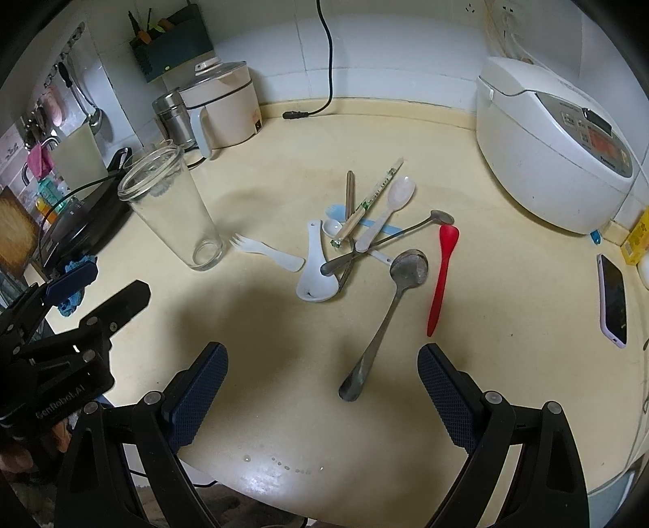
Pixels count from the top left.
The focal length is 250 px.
Query: Which one is farther, camera-wise: the pale yellow tabletop at (507, 309) or the brown wooden stick at (350, 191)?
Result: the brown wooden stick
Query: Hey, which is nearer the camera, the long steel spoon at (385, 317) or the small long-handled metal spoon at (406, 232)?
Result: the long steel spoon
Query: Which is further into the scene, the spot at (426, 330) or the pale pink plastic spoon at (385, 215)?
Result: the pale pink plastic spoon at (385, 215)
Query: depth from camera for the light blue plastic utensil at (365, 221)
Measure in cm.
Result: 31.2 centimeters
Query: What's the depth of the metal fork at (344, 277) in this frame? Measure in cm.
Result: 26.4 centimeters
Query: What's the range from the camera to the white plastic spork at (268, 252)? Measure in cm.
Result: 30.7 centimeters
Query: depth of the red plastic spoon at (442, 276)
Measure in cm.
Result: 25.1 centimeters
